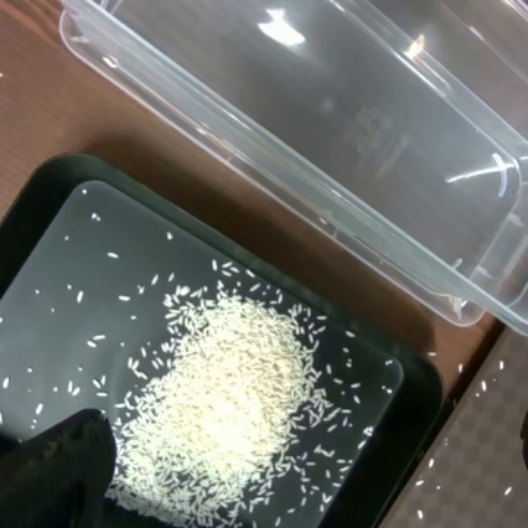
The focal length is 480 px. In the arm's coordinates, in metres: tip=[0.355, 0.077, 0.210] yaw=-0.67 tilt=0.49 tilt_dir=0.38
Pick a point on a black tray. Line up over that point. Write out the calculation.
Black tray: at (84, 213)
Where the gripper would land: (224, 306)
Offset right in the image ≈ -0.083 m
Offset up in the image ≈ 0.056 m
Image right, in the arm's axes = (cos(yaw), sin(yaw)) = (cos(-0.67), sin(-0.67)) = (0.784, -0.621)
Image up, in the arm's axes = (-sin(yaw), cos(yaw)) = (0.621, 0.784)
Move = offset right × image right + offset up × image up = -0.083 × (0.784, -0.621) + 0.056 × (0.621, 0.784) = (-0.030, 0.095) m
Target = tip + move = (0.355, 0.077) + (-0.030, 0.095) = (0.325, 0.172) m
Distance to move = √((-0.030)² + 0.095²) = 0.100 m
Lined up before moving (within 0.02 m)? 0.100 ≥ 0.02, so no
